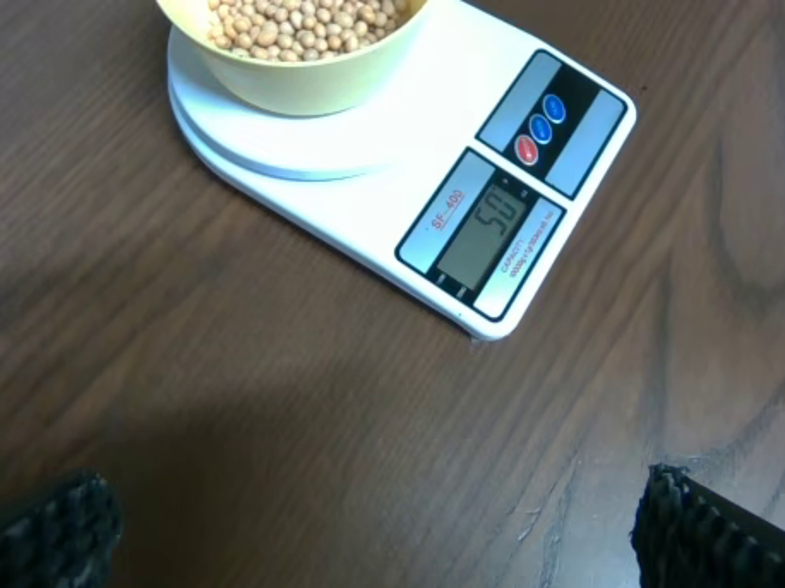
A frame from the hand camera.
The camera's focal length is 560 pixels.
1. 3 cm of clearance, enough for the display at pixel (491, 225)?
yes
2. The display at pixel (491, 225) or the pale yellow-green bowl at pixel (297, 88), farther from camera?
display
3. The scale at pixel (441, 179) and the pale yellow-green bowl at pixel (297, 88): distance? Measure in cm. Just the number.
7.6
